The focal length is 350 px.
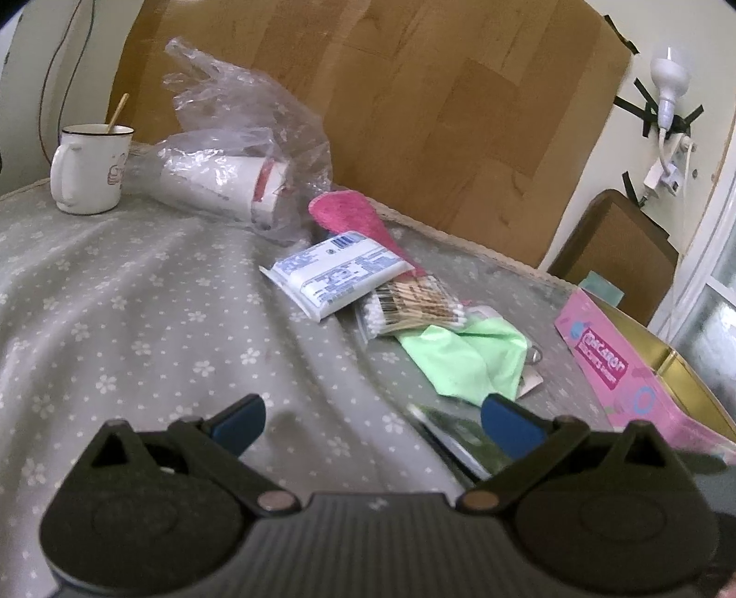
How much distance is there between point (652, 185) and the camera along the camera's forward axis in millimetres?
438

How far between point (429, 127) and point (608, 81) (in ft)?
1.085

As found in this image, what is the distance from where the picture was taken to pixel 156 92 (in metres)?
0.359

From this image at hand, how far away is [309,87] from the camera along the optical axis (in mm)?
385

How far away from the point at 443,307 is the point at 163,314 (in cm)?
19.4

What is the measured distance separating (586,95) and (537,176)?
171 mm

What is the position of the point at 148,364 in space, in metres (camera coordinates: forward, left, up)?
(0.150, 0.114, -0.032)

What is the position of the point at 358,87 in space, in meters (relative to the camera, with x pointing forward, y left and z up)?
(0.388, 0.015, 0.274)

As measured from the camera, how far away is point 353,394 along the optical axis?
189 millimetres

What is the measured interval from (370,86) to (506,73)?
19.0 centimetres

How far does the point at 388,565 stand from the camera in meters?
0.040

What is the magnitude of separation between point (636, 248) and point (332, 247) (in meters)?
0.575

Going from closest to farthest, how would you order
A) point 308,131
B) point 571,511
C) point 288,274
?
point 571,511 < point 288,274 < point 308,131

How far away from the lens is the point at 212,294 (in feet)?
0.739

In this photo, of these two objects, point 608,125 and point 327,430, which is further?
point 608,125

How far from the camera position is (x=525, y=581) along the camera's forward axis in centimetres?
3.4

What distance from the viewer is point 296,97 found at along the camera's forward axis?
39.1 centimetres

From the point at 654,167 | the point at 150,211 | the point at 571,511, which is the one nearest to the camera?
the point at 571,511

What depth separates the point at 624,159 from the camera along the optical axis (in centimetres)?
44.6

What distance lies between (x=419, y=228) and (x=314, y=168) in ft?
0.560

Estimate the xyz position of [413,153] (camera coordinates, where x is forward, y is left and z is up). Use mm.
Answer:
(440, -60, 199)

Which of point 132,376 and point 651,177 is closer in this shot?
point 132,376
